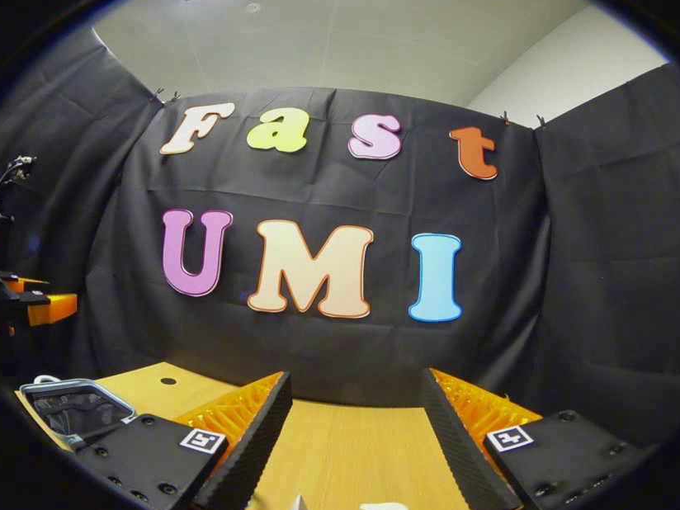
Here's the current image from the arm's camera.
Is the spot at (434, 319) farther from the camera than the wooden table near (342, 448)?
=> Yes.
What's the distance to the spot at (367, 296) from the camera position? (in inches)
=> 30.8in.
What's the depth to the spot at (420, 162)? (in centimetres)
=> 89.6cm.
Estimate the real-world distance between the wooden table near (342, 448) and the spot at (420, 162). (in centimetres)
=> 106.7cm.
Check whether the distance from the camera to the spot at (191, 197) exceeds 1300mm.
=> No.
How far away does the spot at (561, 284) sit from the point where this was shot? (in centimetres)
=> 72.1cm.
